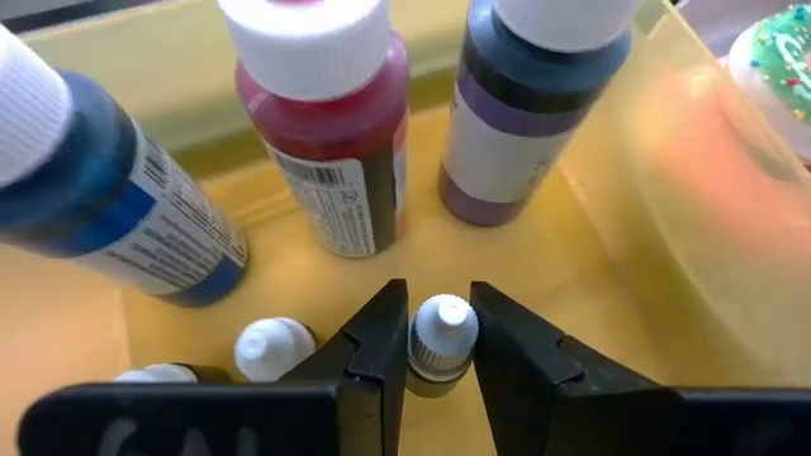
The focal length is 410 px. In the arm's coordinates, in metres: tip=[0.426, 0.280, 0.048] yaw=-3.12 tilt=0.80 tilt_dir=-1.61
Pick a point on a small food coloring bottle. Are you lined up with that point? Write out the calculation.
Small food coloring bottle: pixel (442, 341)
Where the gripper would land if lowered vertically: (446, 303)
Error right in the image: about -0.004 m
Error up in the image: about -0.014 m
Image right, in the arm's axes = (cos(yaw), sin(yaw)) = (cos(-3.12), sin(-3.12)) = (-1.000, -0.022)
Image up, in the arm's axes = (-sin(yaw), cos(yaw)) = (0.022, -1.000)
Move = error right * image right + error up * image up = -0.004 * (-1.000, -0.022) + (-0.014) * (0.022, -1.000) = (0.004, 0.014) m
New position = tip + move = (0.426, 0.280) + (0.004, 0.014) = (0.430, 0.294) m
Distance to move = sqrt(0.004^2 + 0.014^2) = 0.015 m
Lined up (within 0.02 m)? 0.015 < 0.02, so yes
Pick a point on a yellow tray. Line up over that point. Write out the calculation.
Yellow tray: pixel (659, 215)
Where the gripper would land if lowered vertically: (446, 303)
Error right in the image: about 0.068 m
Error up in the image: about 0.028 m
Image right, in the arm's axes = (cos(yaw), sin(yaw)) = (cos(-3.12), sin(-3.12)) = (-1.000, -0.022)
Image up, in the arm's axes = (-sin(yaw), cos(yaw)) = (0.022, -1.000)
Move = error right * image right + error up * image up = 0.068 * (-1.000, -0.022) + 0.028 * (0.022, -1.000) = (-0.067, -0.029) m
New position = tip + move = (0.426, 0.280) + (-0.067, -0.029) = (0.359, 0.251) m
Distance to move = sqrt((-0.067)^2 + (-0.029)^2) = 0.073 m
Already lined up (within 0.02 m)? 0.073 >= 0.02, so no
